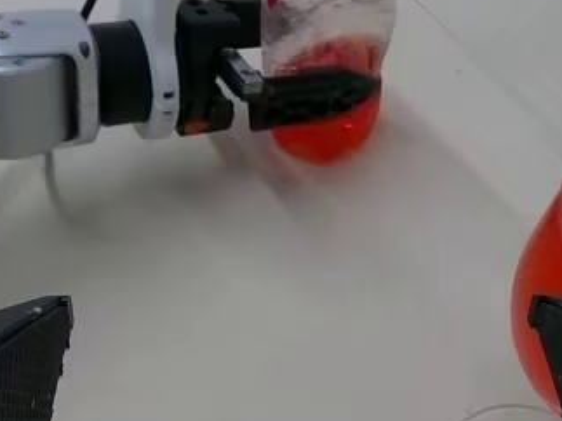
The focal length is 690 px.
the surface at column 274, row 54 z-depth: 335 millimeters
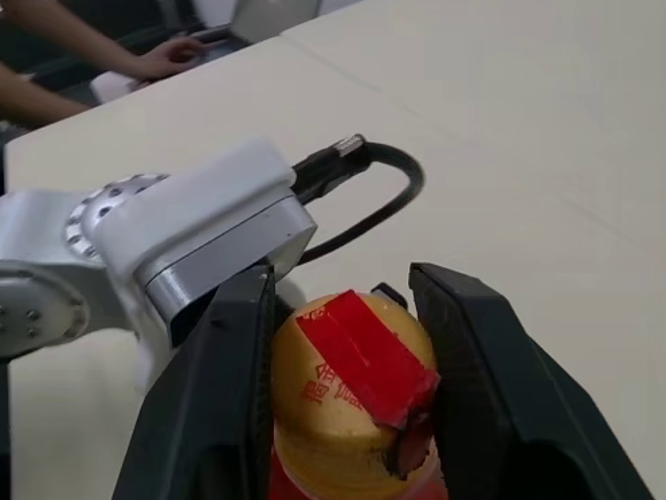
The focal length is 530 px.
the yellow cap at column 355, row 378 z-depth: 83 millimeters
